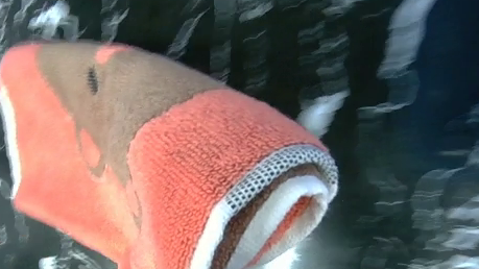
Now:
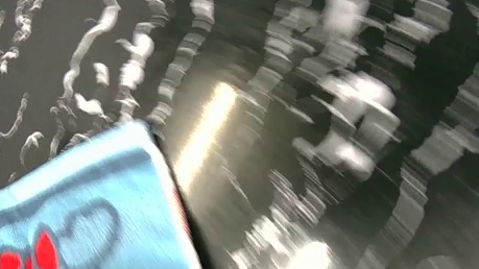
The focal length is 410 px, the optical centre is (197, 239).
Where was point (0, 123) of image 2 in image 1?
out of view
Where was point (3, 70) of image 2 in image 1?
out of view
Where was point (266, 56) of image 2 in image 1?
out of view
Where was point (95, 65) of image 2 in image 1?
out of view
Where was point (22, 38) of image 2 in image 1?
out of view
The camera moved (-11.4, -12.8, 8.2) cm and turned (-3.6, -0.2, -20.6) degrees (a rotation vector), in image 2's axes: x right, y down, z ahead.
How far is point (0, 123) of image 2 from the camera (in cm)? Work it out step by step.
Same point in image 1: out of view, so can't triangulate
Depth by eye ≈ 27.0 cm
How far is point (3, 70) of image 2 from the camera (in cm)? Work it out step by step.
Same point in image 1: out of view, so can't triangulate
Depth by eye ≈ 25.7 cm
